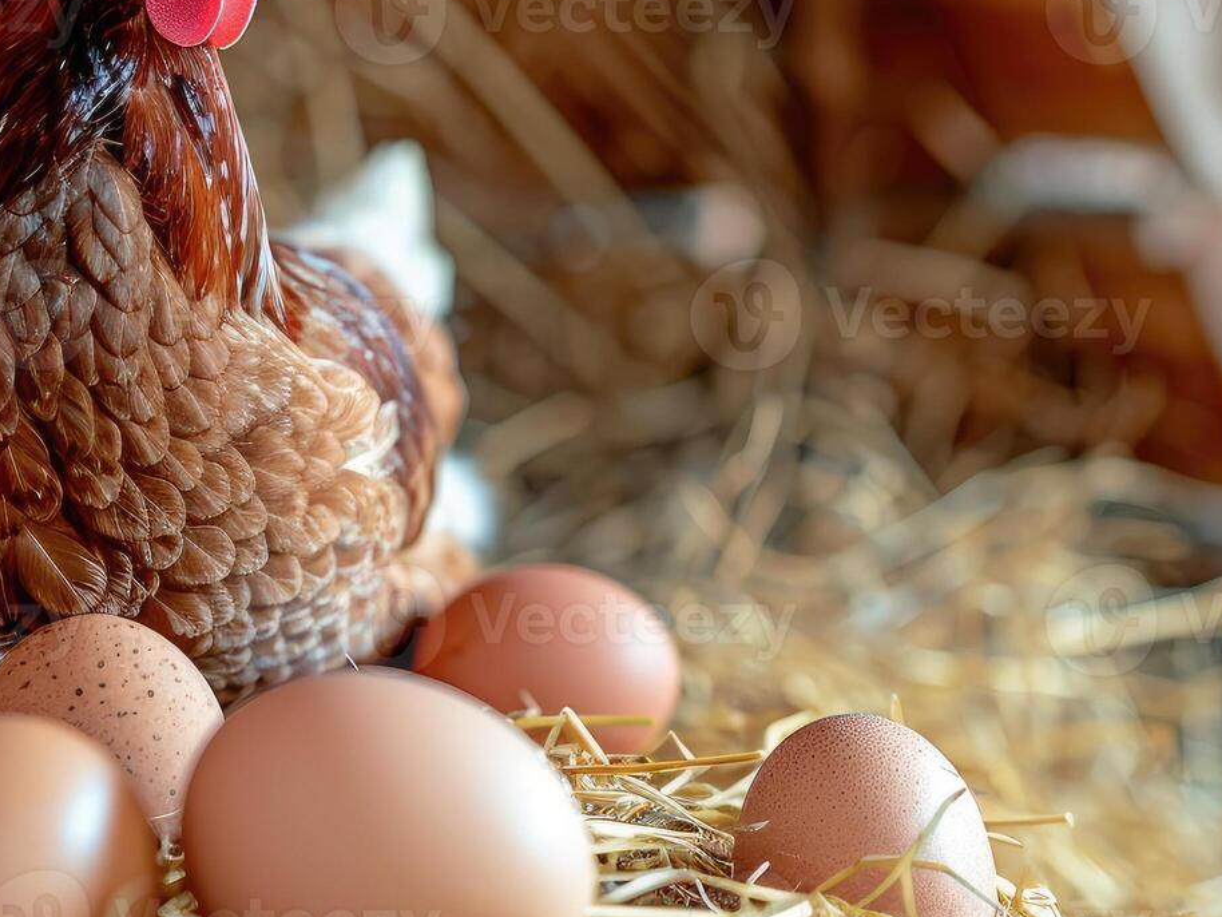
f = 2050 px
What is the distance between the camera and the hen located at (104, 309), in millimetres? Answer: 398 mm from the camera.
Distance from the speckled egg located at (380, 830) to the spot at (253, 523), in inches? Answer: It comes to 3.6 in.
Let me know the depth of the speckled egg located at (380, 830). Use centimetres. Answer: The speckled egg located at (380, 830) sits about 33.8 cm away.
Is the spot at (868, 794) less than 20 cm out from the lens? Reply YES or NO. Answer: NO.
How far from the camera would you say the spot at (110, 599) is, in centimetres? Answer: It's about 40.5 cm away.
